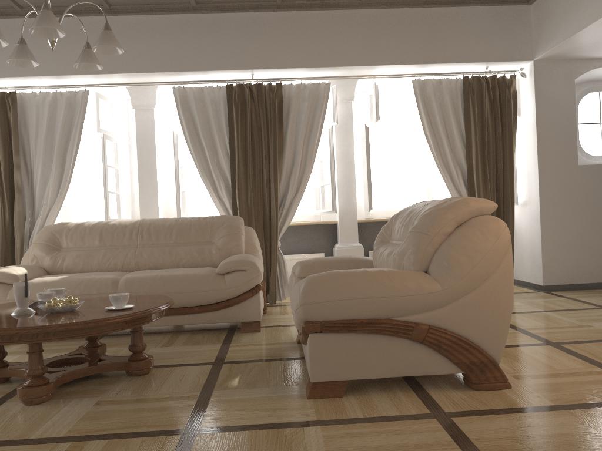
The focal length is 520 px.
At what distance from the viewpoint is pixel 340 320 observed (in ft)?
7.68

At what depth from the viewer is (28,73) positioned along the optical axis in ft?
16.2

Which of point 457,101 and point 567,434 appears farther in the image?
point 457,101

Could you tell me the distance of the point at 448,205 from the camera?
2577 mm

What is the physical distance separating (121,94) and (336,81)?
2.36 meters

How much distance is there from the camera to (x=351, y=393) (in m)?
2.41

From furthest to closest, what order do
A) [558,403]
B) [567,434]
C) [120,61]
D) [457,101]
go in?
[457,101] > [120,61] > [558,403] > [567,434]

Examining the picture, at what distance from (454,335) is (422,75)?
3.60m

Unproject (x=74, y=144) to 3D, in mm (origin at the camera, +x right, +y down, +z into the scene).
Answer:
(-2228, -795, 5125)

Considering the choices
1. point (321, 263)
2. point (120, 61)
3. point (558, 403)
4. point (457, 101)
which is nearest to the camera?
point (558, 403)

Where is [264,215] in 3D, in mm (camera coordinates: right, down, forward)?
(-362, -103, 5216)

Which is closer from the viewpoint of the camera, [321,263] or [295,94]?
[321,263]

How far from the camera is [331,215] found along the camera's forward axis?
19.7 ft

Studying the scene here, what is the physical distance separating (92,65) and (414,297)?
2.41 meters

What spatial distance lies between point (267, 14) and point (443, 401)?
4070mm

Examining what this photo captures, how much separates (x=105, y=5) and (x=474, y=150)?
12.4ft

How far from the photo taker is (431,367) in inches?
93.3

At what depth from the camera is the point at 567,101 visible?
5194 mm

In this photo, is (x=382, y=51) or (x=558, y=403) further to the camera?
(x=382, y=51)

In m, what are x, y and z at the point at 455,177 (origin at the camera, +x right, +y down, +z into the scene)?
(1.58, -0.49, 5.32)

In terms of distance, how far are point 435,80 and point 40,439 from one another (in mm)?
4663

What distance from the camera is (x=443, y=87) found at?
5.32 metres

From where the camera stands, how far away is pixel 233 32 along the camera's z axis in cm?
503
